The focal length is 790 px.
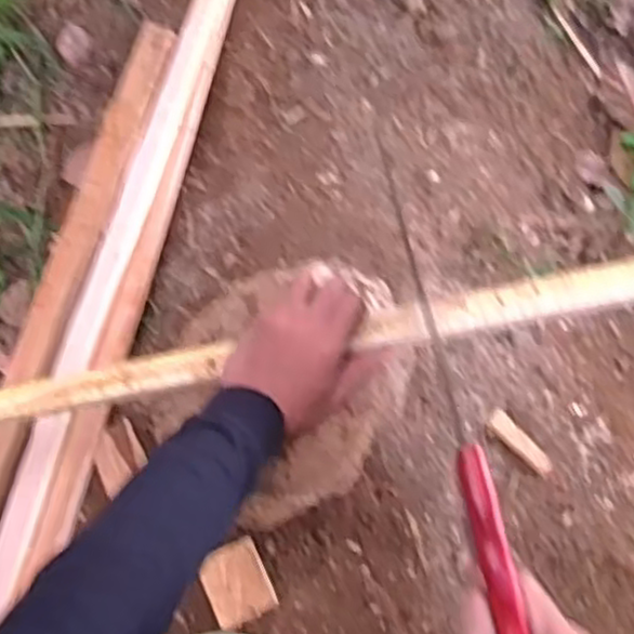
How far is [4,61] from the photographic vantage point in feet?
3.015

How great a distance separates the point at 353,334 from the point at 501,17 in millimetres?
557

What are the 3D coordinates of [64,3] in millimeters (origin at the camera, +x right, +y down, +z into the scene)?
(-305, -379, 913)

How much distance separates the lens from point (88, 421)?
80.4 centimetres

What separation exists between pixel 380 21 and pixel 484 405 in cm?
46.7

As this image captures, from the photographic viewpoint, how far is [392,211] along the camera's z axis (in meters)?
0.871

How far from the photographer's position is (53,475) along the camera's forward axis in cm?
80.0

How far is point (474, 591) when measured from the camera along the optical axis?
0.489 meters

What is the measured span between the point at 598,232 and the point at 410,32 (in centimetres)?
33.7

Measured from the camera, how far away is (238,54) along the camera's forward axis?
0.901 m

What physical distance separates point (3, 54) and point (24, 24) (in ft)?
0.145

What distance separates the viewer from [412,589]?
0.764m

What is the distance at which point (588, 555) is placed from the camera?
2.620 ft

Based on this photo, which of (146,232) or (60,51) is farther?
(60,51)

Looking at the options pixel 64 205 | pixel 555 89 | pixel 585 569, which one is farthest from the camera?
pixel 555 89

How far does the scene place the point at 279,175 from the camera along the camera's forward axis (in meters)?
0.874

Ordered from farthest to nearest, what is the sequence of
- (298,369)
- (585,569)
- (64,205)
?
1. (64,205)
2. (585,569)
3. (298,369)

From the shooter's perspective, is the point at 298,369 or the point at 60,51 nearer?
the point at 298,369

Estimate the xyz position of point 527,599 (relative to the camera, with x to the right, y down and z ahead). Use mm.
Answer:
(123, 164, 484)

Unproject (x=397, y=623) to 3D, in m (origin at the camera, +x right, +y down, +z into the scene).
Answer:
(0.073, 0.279, 0.757)

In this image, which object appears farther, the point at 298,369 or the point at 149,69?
the point at 149,69

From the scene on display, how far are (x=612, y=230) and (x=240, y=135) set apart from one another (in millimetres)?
479

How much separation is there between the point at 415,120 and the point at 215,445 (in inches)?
20.95
